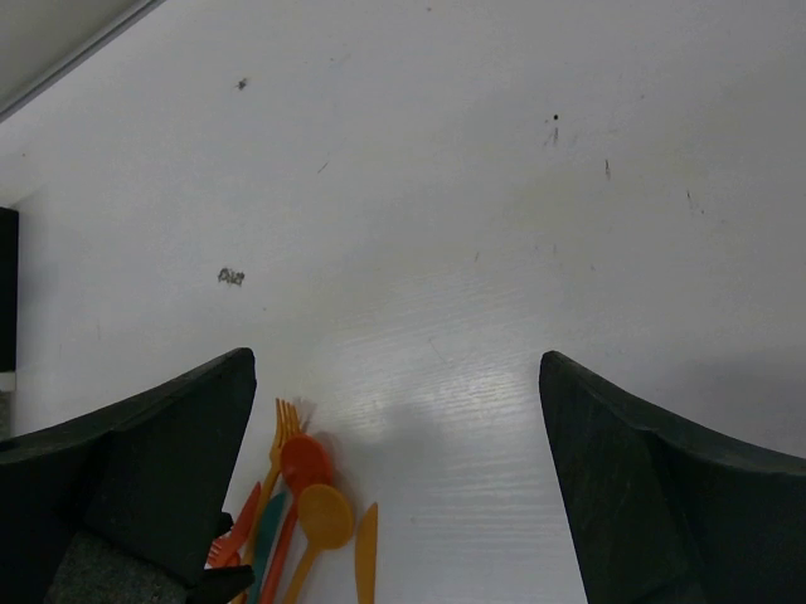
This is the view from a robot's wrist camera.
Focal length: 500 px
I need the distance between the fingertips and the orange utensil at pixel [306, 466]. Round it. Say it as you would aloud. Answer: Eight inches
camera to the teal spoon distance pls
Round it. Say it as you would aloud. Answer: Thirteen inches
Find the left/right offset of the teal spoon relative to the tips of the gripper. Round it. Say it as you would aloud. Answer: Left by four inches
